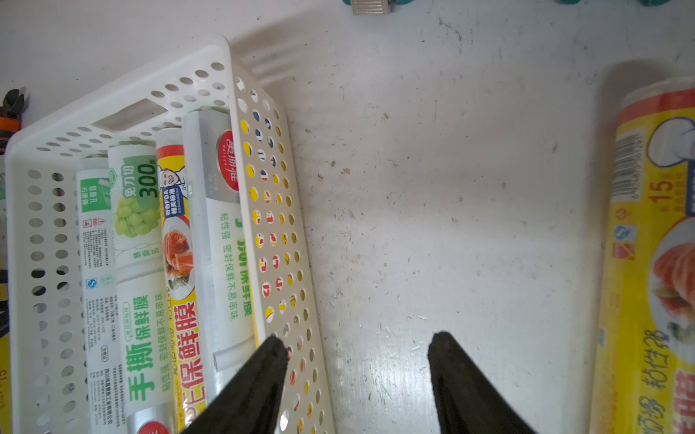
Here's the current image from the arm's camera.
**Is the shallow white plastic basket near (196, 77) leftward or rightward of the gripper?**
left

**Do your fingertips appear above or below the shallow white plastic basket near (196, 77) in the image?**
below

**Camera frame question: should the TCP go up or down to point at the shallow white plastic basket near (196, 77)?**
up

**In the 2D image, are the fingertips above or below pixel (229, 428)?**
above

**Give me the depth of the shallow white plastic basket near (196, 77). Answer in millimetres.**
178

